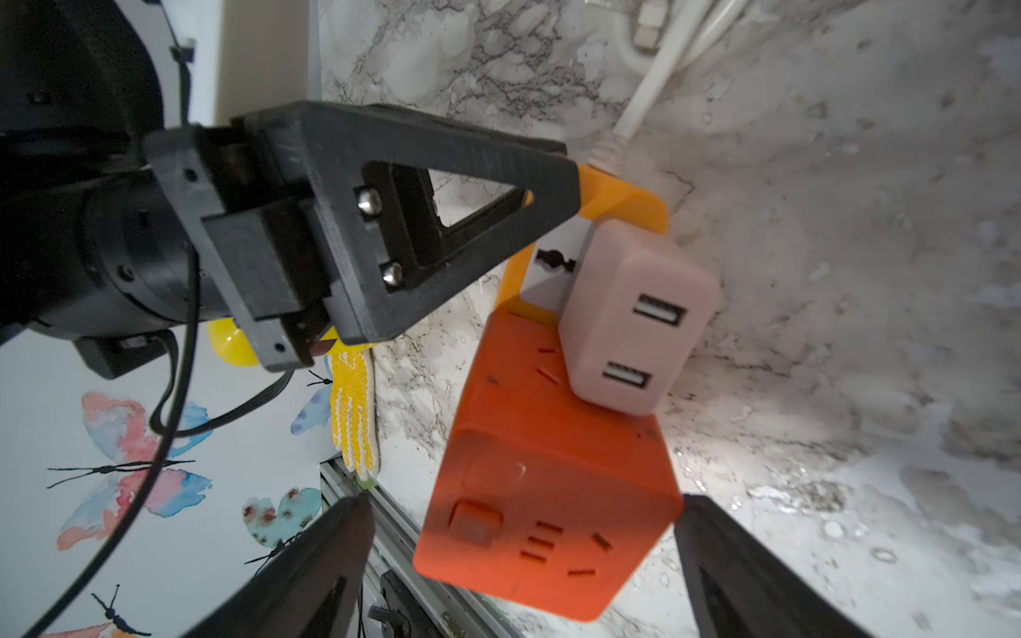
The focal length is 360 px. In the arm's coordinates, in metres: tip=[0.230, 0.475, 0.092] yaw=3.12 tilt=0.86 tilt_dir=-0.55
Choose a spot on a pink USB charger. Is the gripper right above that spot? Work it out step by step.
Pink USB charger: pixel (634, 320)
Going straight down, the gripper lands at: (515, 520)
Offset right in the image ~ 0.023 m
Offset up in the image ~ 0.051 m
Image right, in the arm's axes = (cos(yaw), sin(yaw)) = (cos(3.12), sin(3.12)) = (-1.000, 0.022)
Image up, in the arm's axes = (-sin(yaw), cos(yaw)) = (-0.022, -1.000)
Move = offset right * image right + offset up * image up = 0.023 * (-1.000, 0.022) + 0.051 * (-0.022, -1.000) = (-0.024, -0.050) m
New position = tip + move = (0.230, 0.475) + (-0.024, -0.050) = (0.206, 0.425) m
Distance to move = sqrt((-0.024)**2 + (-0.050)**2) = 0.055 m
Lined up (within 0.02 m)? 0.055 >= 0.02, so no
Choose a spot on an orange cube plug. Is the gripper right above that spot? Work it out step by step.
Orange cube plug: pixel (546, 485)
Going straight down, the gripper lands at: (515, 520)
Offset right in the image ~ 0.012 m
Offset up in the image ~ 0.014 m
Image right, in the arm's axes = (cos(yaw), sin(yaw)) = (cos(3.12), sin(3.12)) = (-1.000, 0.022)
Image up, in the arm's axes = (-sin(yaw), cos(yaw)) = (-0.022, -1.000)
Move = offset right * image right + offset up * image up = 0.012 * (-1.000, 0.022) + 0.014 * (-0.022, -1.000) = (-0.012, -0.014) m
New position = tip + move = (0.230, 0.475) + (-0.012, -0.014) = (0.218, 0.461) m
Distance to move = sqrt((-0.012)**2 + (-0.014)**2) = 0.018 m
Lined up (within 0.02 m)? 0.018 < 0.02, so yes
